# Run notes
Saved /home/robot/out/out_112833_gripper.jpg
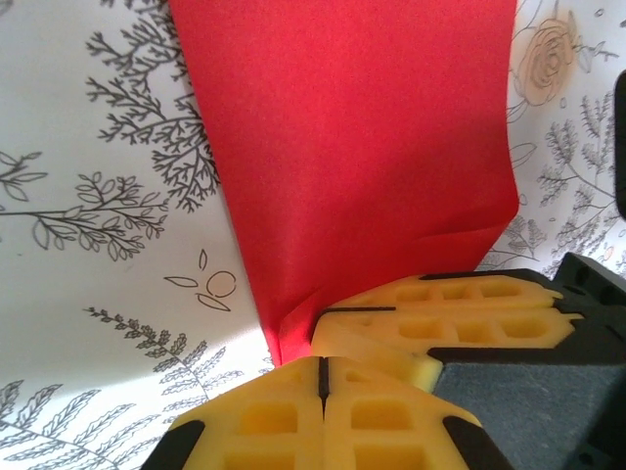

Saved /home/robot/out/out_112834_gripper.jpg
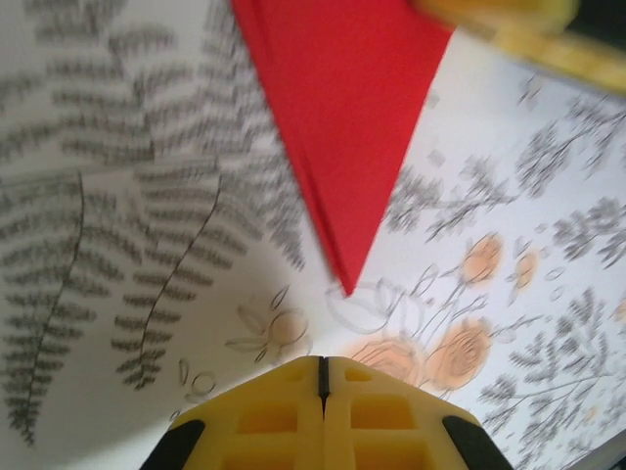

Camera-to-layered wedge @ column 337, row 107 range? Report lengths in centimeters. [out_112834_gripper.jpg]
8.8
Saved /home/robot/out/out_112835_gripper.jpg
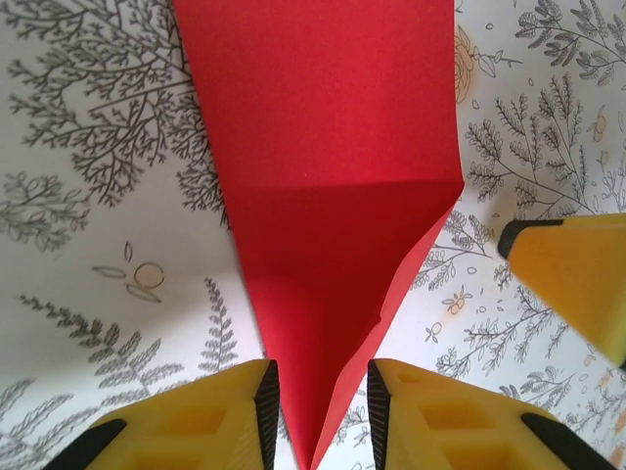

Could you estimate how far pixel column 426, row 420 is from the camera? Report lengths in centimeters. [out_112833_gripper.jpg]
6.2
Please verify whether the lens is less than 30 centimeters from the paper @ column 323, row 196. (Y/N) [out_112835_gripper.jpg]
Y.
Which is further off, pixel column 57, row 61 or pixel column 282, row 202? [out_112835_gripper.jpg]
pixel column 282, row 202
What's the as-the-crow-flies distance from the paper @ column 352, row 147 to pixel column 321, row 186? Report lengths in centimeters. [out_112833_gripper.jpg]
1.3
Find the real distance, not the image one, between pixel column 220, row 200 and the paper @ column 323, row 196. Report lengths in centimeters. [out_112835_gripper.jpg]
3.3
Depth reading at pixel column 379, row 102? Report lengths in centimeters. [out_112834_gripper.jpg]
9.3
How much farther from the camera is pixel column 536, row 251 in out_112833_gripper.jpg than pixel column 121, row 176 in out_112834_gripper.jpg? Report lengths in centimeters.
9.5
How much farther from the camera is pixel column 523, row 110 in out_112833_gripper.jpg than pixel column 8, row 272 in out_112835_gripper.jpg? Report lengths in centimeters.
4.1
